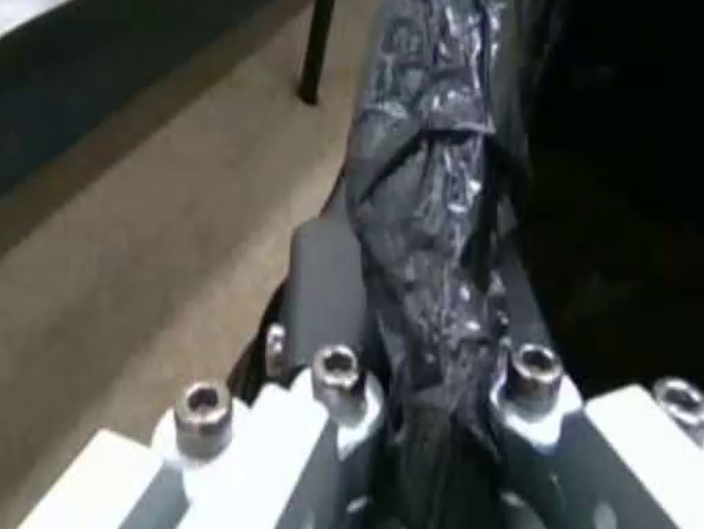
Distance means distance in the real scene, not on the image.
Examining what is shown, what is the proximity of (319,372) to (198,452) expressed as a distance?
0.020 m

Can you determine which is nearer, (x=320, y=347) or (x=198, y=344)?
(x=320, y=347)

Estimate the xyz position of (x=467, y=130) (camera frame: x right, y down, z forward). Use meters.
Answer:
(0.019, -0.017, 0.113)

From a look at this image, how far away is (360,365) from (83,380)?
545 millimetres

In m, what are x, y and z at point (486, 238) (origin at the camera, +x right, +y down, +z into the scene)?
(0.022, -0.003, 0.110)

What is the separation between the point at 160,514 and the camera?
3.13 inches

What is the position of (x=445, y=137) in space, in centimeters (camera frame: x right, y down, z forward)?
(1.5, -1.6, 11.3)

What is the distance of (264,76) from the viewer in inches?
35.52

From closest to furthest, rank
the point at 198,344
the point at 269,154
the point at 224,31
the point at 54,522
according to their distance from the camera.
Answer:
the point at 54,522, the point at 224,31, the point at 198,344, the point at 269,154

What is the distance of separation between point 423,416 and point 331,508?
1.6 centimetres

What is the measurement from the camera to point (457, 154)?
0.112 m

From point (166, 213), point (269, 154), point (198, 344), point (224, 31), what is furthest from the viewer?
point (269, 154)

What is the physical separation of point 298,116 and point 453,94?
0.776 metres

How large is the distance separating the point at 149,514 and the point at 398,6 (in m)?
0.083

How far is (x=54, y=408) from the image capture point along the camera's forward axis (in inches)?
22.31

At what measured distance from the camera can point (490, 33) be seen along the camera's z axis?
119mm

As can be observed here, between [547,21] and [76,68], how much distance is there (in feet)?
1.175

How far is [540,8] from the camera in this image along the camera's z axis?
13.0 cm

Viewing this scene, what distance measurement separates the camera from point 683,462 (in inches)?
3.06

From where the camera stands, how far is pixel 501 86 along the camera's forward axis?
0.116 m

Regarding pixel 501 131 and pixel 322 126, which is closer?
pixel 501 131

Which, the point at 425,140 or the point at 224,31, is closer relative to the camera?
the point at 425,140

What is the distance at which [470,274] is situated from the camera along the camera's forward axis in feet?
0.347
